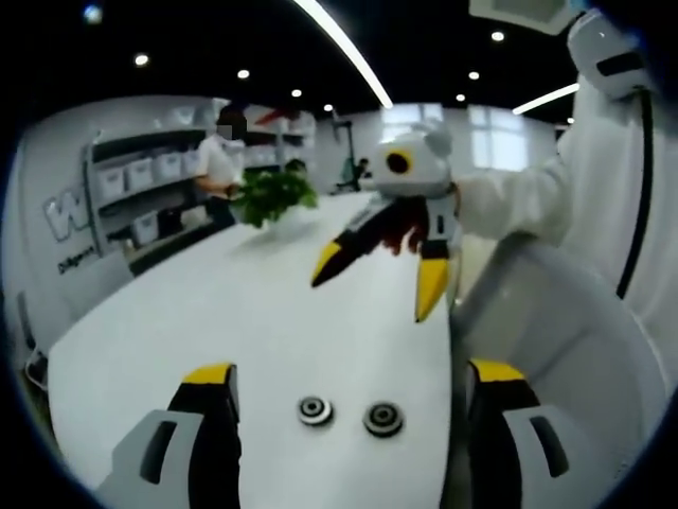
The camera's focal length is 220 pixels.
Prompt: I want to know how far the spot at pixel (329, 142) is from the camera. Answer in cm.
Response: 472.2 centimeters

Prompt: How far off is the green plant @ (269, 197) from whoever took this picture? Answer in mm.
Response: 787 millimeters

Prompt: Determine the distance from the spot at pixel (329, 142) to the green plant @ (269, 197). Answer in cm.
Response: 466.8 centimeters

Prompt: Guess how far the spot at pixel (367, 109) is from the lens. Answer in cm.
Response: 433.7 centimeters

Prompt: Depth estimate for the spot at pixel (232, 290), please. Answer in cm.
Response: 53.8 centimeters

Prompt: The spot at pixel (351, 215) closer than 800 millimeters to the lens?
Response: no

